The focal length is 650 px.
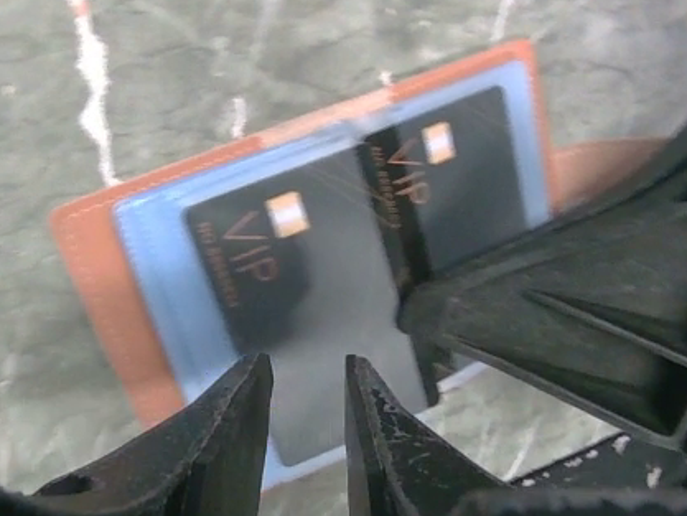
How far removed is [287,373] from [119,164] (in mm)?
79

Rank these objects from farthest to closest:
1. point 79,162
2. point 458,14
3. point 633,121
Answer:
1. point 633,121
2. point 458,14
3. point 79,162

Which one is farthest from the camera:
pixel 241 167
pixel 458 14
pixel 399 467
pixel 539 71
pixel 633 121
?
pixel 633 121

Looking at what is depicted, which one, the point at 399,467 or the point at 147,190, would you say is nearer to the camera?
the point at 399,467

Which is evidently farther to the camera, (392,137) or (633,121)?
(633,121)

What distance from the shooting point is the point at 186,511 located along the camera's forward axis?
0.074 metres

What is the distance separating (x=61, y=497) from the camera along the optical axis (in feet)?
0.222

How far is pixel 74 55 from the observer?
0.497 ft

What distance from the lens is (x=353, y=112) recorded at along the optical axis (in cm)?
19.2

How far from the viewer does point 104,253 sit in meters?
0.164

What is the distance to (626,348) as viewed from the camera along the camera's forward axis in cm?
17.7

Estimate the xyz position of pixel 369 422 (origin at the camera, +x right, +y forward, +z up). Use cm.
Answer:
(0.4, 10.2, -2.6)

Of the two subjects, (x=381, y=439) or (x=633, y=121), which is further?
(x=633, y=121)

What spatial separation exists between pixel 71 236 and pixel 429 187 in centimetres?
10.5

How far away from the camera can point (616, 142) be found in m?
0.254

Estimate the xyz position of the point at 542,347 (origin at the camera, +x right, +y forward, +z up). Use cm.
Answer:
(5.6, 18.1, -2.5)

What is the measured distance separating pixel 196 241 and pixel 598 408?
11.8cm

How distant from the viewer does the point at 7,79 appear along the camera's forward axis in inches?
5.73

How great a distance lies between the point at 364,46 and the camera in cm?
19.0

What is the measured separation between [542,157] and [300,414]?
123 mm

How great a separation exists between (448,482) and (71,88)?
5.02 inches

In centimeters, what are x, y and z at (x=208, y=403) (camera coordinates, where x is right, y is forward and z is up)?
(-2.4, 11.5, -2.6)

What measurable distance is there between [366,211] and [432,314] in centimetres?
3.7
